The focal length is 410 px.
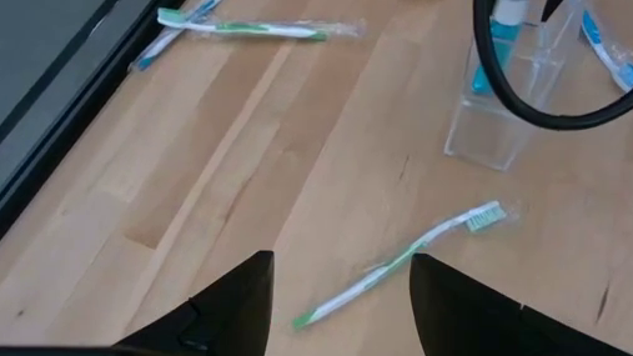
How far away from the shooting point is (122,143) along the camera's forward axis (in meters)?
0.394

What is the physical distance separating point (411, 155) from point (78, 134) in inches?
12.96

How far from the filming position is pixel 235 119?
394mm

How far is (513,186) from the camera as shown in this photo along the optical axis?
1.093 feet

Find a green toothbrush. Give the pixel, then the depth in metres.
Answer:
(400,264), 0.310 metres

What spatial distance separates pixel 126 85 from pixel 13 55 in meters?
1.848

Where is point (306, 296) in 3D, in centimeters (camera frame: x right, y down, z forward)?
(-0.8, 9.1, 30.6)

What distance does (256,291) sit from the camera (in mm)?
81

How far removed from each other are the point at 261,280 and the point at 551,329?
2.14 inches

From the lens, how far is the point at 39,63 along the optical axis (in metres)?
1.749

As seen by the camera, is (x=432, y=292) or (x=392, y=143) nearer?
(x=432, y=292)

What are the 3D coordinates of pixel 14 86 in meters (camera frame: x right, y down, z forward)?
(-1.300, -0.392, 1.698)

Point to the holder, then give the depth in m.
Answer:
(482, 131), 0.361 m

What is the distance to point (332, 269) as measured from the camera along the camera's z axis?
31.4 cm

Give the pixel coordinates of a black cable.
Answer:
(551,121)

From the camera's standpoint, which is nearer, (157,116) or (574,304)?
(574,304)

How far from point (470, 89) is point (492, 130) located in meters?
0.048

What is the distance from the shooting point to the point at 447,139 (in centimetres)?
36.1

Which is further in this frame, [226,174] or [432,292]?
[226,174]

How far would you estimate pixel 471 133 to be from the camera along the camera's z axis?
36.1cm
